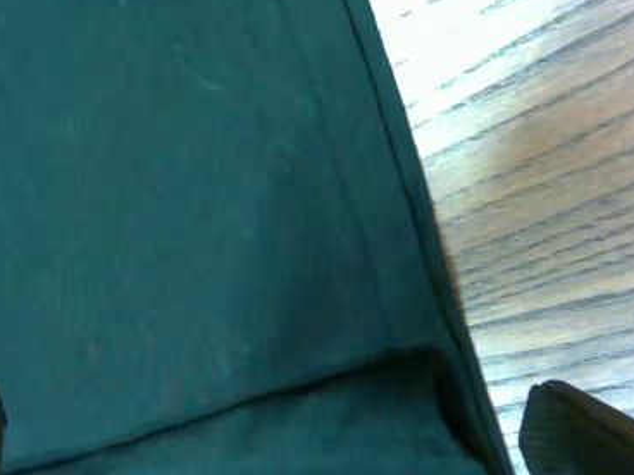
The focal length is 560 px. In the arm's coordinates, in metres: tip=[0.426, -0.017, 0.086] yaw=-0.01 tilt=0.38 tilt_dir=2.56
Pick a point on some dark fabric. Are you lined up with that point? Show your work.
Dark fabric: at (66, 191)
Where the gripper would land: (354, 252)
Error right in the image ≈ -0.110 m
Error up in the image ≈ 0.012 m
Image right, in the arm's axes = (cos(yaw), sin(yaw)) = (cos(-0.01), sin(-0.01)) = (1.000, -0.010)
Image up, in the arm's axes = (-sin(yaw), cos(yaw)) = (0.010, 1.000)
Move = error right × image right + error up × image up = -0.110 × (1.000, -0.010) + 0.012 × (0.010, 1.000) = (-0.110, 0.013) m
Goal = tip + move = (0.426, -0.017) + (-0.110, 0.013) = (0.316, -0.004) m
Length of the move = √((-0.110)² + 0.013²) = 0.111 m
Lined up (within 0.02 m)? 0.111 ≥ 0.02, so no
